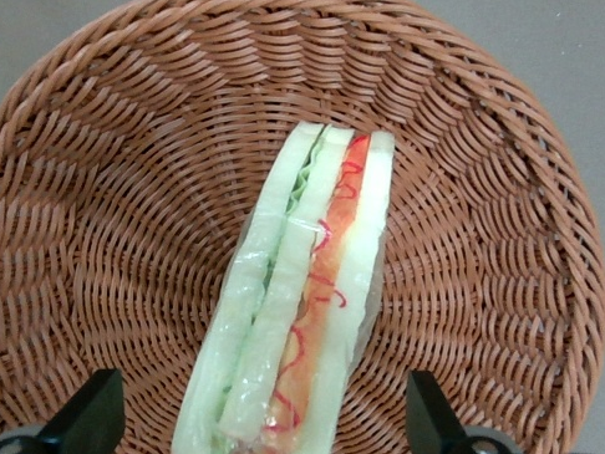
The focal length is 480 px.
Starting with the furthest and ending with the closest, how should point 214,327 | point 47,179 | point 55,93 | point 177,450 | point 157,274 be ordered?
point 157,274
point 47,179
point 55,93
point 214,327
point 177,450

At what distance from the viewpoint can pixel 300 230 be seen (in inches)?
7.20

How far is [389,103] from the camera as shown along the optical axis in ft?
0.76

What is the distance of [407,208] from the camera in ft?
0.80

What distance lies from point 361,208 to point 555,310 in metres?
0.10

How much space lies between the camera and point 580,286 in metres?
0.20

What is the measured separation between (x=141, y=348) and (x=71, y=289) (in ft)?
0.16

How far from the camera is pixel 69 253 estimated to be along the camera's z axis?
253 mm

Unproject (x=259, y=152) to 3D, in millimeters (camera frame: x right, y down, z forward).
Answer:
(-21, -37, 241)

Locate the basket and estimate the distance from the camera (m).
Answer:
(64, 230), 0.250 m

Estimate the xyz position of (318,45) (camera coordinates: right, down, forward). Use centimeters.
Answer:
(0.7, -8.1, 21.4)

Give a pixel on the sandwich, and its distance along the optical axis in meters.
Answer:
(295, 316), 0.163 meters

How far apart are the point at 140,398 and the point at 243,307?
134 millimetres

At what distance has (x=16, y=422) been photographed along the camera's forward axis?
9.14 inches

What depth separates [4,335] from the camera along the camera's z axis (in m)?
0.23

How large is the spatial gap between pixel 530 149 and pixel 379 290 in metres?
0.09

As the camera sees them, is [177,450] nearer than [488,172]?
Yes

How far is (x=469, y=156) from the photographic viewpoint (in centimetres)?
22.4

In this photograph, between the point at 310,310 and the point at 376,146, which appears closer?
the point at 310,310
